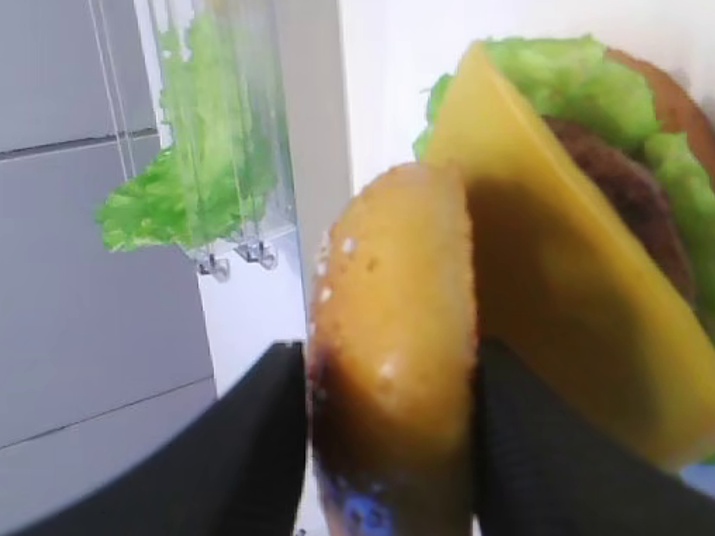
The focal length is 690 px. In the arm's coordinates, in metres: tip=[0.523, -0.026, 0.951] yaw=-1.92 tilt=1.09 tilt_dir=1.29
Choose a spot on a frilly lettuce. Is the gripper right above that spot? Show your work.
Frilly lettuce: at (712, 231)
Spot straight below the gripper: (578, 349)
Offset right in the picture ~ 0.006 m
Offset up in the picture ~ 0.022 m
Picture right, in the arm's axes = (cos(yaw), sin(yaw)) = (cos(-1.92), sin(-1.92)) = (-0.342, -0.940)
Picture up, in the arm's axes = (-sin(yaw), cos(yaw)) = (0.940, -0.342)
Move = offset right * picture right + offset up * picture up = 0.006 * (-0.342, -0.940) + 0.022 * (0.940, -0.342) = (0.019, -0.013) m
Goal = tip + move = (0.523, -0.026) + (0.019, -0.013) = (0.542, -0.039) m
Length of the move = sqrt(0.019**2 + (-0.013)**2) = 0.023 m
Lined up (within 0.02 m)? 0.023 >= 0.02, so no
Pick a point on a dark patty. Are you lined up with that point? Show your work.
Dark patty: at (621, 190)
Spot straight below the gripper: (578, 349)
Offset right in the picture ~ -0.005 m, ignoring height (the point only appears right of the landing spot because of the viewpoint)
Offset up in the picture ~ 0.030 m
Picture right, in the arm's axes = (cos(yaw), sin(yaw)) = (cos(-1.92), sin(-1.92)) = (-0.342, -0.940)
Picture up, in the arm's axes = (-sin(yaw), cos(yaw)) = (0.940, -0.342)
Move = offset right * picture right + offset up * picture up = -0.005 * (-0.342, -0.940) + 0.030 * (0.940, -0.342) = (0.030, -0.006) m
Goal = tip + move = (0.523, -0.026) + (0.030, -0.006) = (0.553, -0.032) m
Length of the move = sqrt(0.030**2 + (-0.006)**2) = 0.031 m
Lined up (within 0.02 m)? 0.031 >= 0.02, so no
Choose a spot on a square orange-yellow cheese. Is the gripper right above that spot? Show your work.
Square orange-yellow cheese: at (572, 303)
Spot straight below the gripper: (578, 349)
Offset right in the picture ~ -0.003 m
Offset up in the picture ~ 0.008 m
Picture right, in the arm's axes = (cos(yaw), sin(yaw)) = (cos(-1.92), sin(-1.92)) = (-0.342, -0.940)
Picture up, in the arm's axes = (-sin(yaw), cos(yaw)) = (0.940, -0.342)
Move = offset right * picture right + offset up * picture up = -0.003 * (-0.342, -0.940) + 0.008 * (0.940, -0.342) = (0.009, 0.000) m
Goal = tip + move = (0.523, -0.026) + (0.009, 0.000) = (0.532, -0.026) m
Length of the move = sqrt(0.009**2 + 0.000**2) = 0.009 m
Lined up (within 0.02 m)? 0.009 < 0.02, so yes
